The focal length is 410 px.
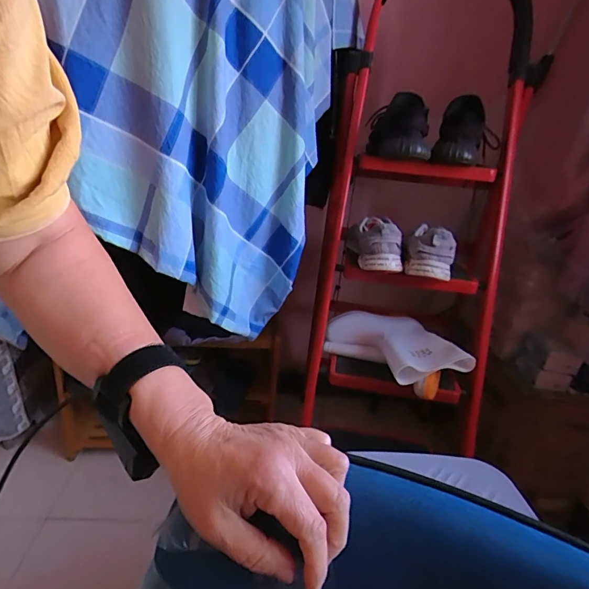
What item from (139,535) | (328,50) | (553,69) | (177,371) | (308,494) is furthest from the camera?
(553,69)

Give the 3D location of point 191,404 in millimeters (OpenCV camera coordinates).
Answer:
(-74, 79, 293)

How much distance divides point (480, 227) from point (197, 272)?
0.717 m

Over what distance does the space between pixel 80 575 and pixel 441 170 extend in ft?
3.912

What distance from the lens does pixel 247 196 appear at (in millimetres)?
786

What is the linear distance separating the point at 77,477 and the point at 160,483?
0.837 feet

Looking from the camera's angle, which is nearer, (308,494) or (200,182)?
(308,494)

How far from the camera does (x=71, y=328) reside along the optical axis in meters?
0.303

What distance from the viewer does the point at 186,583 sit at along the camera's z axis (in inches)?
11.79

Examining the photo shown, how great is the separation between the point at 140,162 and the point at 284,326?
956 mm

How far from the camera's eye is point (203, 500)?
9.98 inches

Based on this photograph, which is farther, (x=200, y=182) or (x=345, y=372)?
(x=345, y=372)

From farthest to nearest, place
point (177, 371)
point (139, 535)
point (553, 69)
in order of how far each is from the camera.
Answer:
point (553, 69), point (139, 535), point (177, 371)

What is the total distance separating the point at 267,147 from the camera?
2.508ft

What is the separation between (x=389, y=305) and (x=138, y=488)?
0.991 meters

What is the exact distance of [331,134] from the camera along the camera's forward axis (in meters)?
1.060

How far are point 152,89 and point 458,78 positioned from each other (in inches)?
30.34

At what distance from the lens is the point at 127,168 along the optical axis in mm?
691

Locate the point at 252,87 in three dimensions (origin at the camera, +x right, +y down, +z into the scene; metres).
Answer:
(-0.074, -0.360, 0.717)

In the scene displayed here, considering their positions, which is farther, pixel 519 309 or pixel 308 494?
pixel 519 309

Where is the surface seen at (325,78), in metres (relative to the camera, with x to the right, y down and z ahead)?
(0.070, -0.484, 0.925)

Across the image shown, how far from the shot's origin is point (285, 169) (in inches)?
31.27

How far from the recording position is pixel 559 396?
39.68 inches
